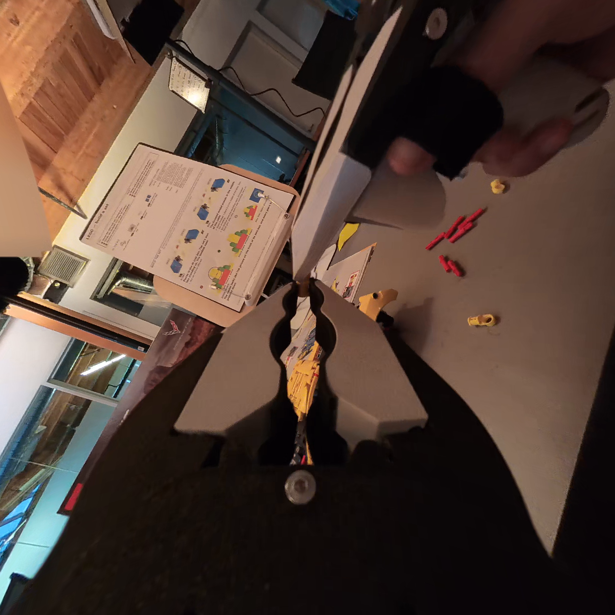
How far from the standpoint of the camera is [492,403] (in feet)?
0.508

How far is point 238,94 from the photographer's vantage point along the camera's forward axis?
70.6 centimetres

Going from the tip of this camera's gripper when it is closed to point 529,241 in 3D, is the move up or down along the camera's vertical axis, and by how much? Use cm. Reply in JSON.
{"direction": "up", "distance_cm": 3.1}

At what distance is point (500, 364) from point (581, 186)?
0.124 m

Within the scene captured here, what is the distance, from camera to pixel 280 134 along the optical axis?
427.8cm

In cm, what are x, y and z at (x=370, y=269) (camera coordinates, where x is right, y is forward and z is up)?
(9.5, 39.0, 5.8)

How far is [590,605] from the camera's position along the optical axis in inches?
3.28

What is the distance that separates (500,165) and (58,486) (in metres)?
5.277

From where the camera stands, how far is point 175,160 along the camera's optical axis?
0.616 meters

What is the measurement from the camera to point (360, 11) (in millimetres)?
116

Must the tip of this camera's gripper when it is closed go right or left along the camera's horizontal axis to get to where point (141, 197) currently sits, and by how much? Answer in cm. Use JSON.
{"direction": "left", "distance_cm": 39.3}

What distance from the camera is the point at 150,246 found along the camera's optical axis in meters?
0.580

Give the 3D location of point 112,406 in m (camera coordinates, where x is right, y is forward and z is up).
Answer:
(-2.637, 3.497, -1.348)

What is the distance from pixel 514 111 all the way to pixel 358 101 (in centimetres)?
7.4

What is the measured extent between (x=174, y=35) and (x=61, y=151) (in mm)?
2108

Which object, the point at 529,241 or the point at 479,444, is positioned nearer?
the point at 479,444

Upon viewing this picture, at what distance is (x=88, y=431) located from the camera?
139.42 inches

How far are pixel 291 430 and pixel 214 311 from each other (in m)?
0.370

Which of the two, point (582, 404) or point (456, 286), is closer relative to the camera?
point (582, 404)

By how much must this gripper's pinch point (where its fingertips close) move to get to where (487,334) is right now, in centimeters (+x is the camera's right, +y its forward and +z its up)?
(12.3, 2.4, -3.3)

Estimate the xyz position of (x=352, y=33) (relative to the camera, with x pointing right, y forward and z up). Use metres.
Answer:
(0.213, 1.224, 1.300)

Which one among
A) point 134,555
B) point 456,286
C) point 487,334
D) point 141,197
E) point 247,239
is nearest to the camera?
point 134,555

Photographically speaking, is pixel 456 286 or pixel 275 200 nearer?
pixel 456 286

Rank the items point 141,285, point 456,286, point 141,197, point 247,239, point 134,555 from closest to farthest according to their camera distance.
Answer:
1. point 134,555
2. point 456,286
3. point 247,239
4. point 141,197
5. point 141,285

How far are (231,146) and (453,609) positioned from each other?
210.15 inches

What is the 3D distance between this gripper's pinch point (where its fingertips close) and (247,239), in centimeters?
44.9

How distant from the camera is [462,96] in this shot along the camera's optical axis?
0.275ft
